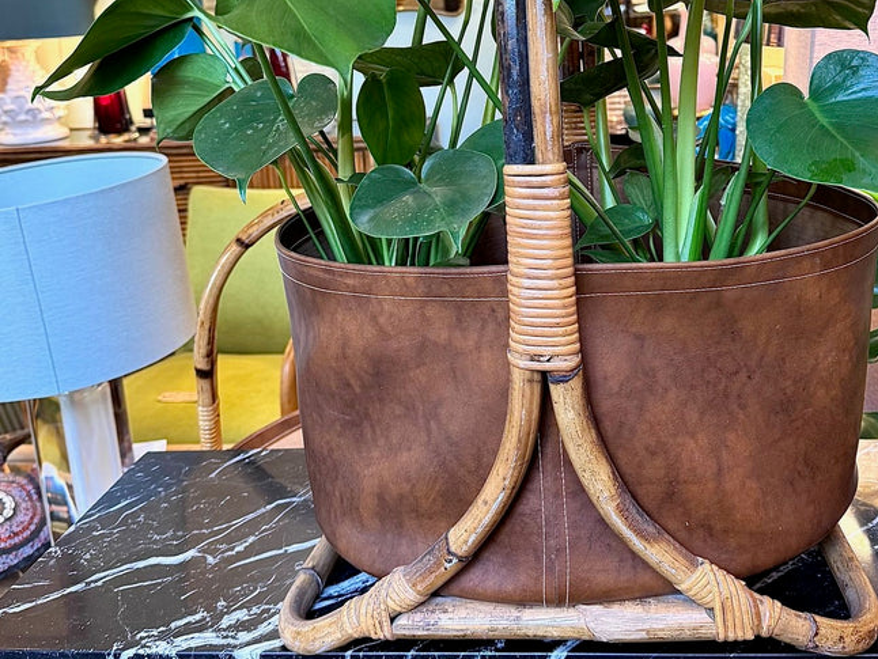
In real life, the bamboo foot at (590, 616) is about 0.39 m long.
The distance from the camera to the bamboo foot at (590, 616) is 0.98 m.
